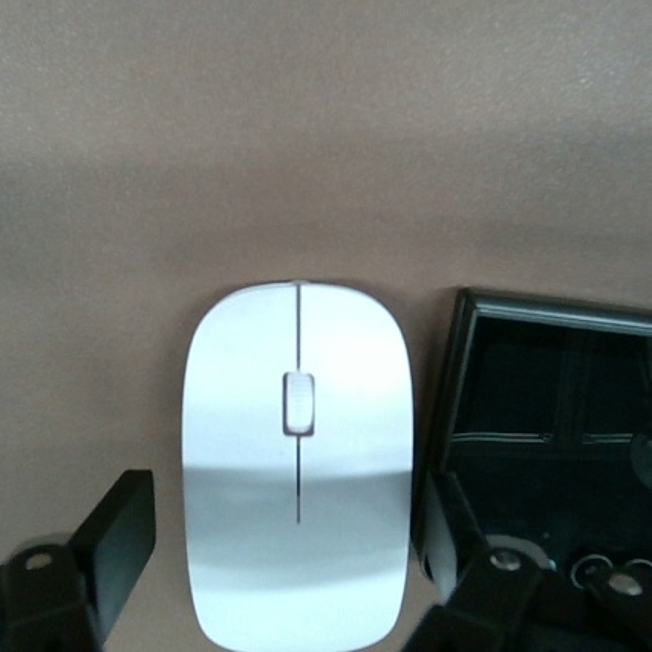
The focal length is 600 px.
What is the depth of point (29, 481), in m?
0.165
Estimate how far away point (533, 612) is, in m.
0.101
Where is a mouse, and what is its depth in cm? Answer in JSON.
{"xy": [299, 384], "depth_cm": 13.8}
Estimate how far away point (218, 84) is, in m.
0.142
